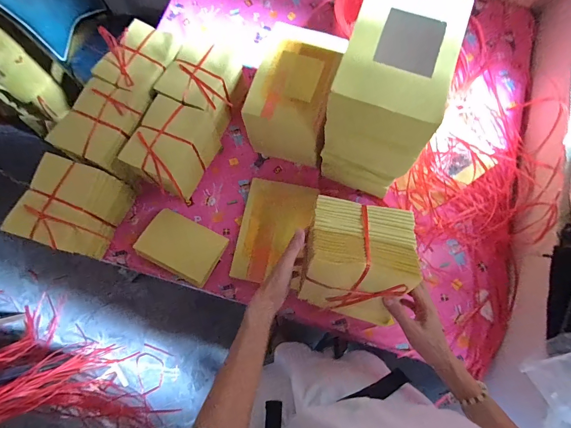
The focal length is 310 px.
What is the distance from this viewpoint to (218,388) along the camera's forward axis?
1.246 ft

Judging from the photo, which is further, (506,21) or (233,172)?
(506,21)

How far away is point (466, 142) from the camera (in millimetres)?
707

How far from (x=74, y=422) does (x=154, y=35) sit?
1.409 meters

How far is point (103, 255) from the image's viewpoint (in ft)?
2.214

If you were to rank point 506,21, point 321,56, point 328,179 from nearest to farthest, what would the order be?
point 321,56
point 328,179
point 506,21

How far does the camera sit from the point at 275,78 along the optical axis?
0.642 meters

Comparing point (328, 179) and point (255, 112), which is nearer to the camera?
point (255, 112)

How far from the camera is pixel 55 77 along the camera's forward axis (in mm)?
1361

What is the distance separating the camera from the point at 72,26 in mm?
1172

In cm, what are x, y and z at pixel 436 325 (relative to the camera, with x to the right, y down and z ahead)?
(22.5, 16.6, 45.0)

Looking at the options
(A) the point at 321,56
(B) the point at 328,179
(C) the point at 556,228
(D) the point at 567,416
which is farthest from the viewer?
(B) the point at 328,179

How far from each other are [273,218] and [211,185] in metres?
0.168

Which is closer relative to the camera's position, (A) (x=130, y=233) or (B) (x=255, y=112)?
(B) (x=255, y=112)

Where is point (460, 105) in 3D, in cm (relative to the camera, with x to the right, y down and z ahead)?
(43.6, -26.6, 76.3)

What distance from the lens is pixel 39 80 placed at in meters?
1.301

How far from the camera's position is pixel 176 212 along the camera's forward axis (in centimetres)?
70.5

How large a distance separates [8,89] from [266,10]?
1.038 m

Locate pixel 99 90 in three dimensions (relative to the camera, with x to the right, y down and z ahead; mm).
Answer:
(-374, -248, 661)

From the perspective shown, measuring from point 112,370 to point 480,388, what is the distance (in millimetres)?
1389

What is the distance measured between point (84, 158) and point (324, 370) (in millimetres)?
604

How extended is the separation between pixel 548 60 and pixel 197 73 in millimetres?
840

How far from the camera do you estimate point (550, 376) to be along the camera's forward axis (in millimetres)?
376
